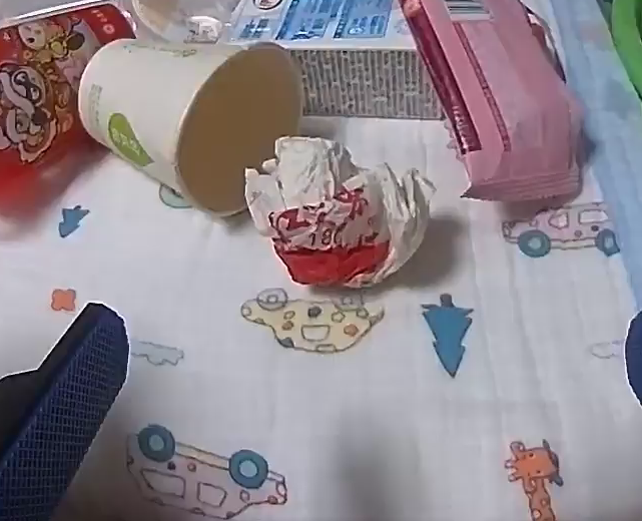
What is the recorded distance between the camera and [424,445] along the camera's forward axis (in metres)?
0.190

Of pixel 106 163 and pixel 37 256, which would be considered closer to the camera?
pixel 37 256

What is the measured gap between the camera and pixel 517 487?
17.7 cm

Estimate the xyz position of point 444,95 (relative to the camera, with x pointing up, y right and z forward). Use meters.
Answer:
(0.062, 0.046, 0.224)

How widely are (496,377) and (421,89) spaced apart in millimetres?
136

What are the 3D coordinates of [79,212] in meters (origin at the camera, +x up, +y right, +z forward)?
(0.018, -0.111, 0.270)

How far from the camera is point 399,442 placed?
191 millimetres

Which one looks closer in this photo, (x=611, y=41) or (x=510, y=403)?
(x=510, y=403)

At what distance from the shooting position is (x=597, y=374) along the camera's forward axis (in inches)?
7.60

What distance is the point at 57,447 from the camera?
0.291ft

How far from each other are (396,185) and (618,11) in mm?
196

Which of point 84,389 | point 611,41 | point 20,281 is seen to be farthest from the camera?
point 611,41

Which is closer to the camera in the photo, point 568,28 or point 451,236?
point 451,236

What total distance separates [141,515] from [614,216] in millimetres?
210

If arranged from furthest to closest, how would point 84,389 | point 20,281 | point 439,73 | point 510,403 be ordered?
point 20,281 > point 439,73 > point 510,403 > point 84,389

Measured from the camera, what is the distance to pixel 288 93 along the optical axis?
24.7 centimetres

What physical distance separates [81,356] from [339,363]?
12.3 cm

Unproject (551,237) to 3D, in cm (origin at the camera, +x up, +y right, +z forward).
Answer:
(0.7, 9.0, 23.1)

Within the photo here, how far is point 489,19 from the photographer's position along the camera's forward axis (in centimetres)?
23.7

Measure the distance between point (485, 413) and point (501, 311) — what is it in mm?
41

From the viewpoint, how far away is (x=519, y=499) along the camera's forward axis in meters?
0.175

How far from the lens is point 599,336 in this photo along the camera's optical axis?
20.2 cm

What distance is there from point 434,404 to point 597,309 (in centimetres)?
7.0
